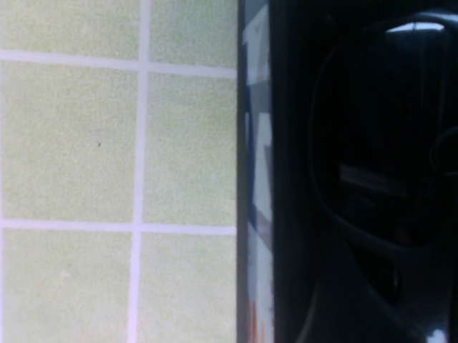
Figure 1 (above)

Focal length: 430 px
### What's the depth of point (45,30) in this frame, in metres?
0.121 m.

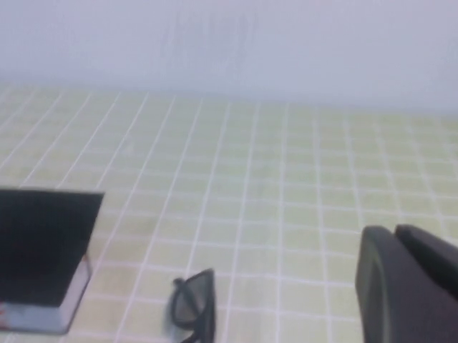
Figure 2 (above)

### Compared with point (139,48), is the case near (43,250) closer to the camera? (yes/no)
Yes.

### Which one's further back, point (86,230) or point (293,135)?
Point (293,135).

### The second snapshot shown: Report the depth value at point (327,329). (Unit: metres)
0.404 m.

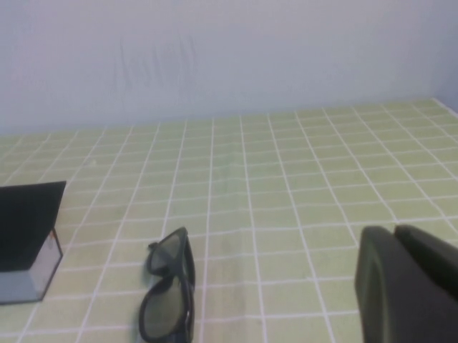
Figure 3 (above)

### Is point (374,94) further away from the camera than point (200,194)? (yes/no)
Yes.

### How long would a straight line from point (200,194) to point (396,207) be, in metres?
0.223 m.

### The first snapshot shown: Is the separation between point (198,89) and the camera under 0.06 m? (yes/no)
No.

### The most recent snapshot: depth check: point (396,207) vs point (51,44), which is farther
Point (51,44).

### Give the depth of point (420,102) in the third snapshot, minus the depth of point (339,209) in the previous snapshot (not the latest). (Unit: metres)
0.227 m.

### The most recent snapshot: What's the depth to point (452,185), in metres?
0.500 m.

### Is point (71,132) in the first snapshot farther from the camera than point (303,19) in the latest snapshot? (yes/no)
No.

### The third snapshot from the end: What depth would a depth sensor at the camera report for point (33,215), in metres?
0.128 m.

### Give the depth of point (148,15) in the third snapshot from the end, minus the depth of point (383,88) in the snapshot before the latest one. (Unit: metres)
-0.593 m.

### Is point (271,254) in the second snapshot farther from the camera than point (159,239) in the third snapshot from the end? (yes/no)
Yes.

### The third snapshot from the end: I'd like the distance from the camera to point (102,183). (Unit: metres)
0.129 m.

